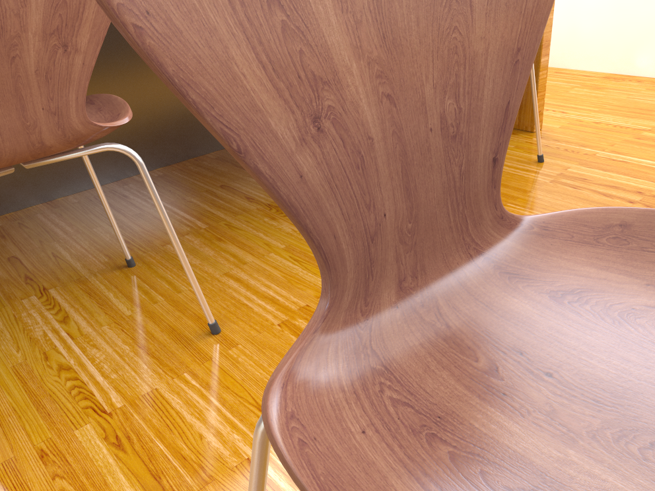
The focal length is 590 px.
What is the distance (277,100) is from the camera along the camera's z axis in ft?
1.03

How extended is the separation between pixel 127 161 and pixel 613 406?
1.72 metres

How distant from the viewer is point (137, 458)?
80 cm

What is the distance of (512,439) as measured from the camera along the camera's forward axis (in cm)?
31

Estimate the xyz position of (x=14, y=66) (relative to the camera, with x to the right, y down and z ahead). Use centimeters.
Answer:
(-39, -22, 73)

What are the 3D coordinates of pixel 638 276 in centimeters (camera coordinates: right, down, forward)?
(23, 2, 44)

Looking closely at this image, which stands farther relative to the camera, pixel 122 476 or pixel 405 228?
pixel 122 476

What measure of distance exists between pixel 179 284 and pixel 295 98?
95 cm

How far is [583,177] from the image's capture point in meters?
1.58

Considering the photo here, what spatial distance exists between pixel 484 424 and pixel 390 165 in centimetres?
17

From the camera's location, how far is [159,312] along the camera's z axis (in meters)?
1.13

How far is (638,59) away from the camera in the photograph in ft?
8.25

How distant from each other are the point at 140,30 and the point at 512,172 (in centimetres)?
152

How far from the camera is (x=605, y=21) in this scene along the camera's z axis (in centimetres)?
256

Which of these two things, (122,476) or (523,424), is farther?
(122,476)

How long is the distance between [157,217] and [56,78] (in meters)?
0.78

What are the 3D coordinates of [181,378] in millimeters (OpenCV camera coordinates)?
(-237, 216, 947)

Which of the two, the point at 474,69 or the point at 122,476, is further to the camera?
the point at 122,476

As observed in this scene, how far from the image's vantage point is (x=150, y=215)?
155 centimetres

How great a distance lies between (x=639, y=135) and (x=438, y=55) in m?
1.73

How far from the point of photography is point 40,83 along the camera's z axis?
30.0 inches

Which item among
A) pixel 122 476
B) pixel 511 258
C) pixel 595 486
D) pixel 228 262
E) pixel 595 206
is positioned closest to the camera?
pixel 595 486

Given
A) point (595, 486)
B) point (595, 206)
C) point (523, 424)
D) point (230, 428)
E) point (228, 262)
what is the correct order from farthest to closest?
point (595, 206) > point (228, 262) > point (230, 428) > point (523, 424) > point (595, 486)
